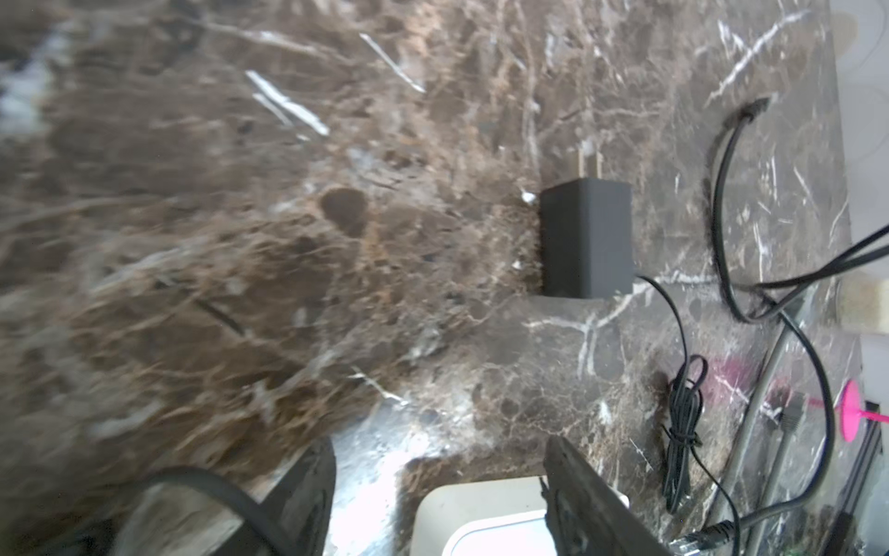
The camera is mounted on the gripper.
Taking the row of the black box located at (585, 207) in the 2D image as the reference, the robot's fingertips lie below it.
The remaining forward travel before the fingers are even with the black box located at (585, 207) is 6.9 cm.
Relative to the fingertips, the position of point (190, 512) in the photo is lower.
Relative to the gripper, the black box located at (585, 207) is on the right.
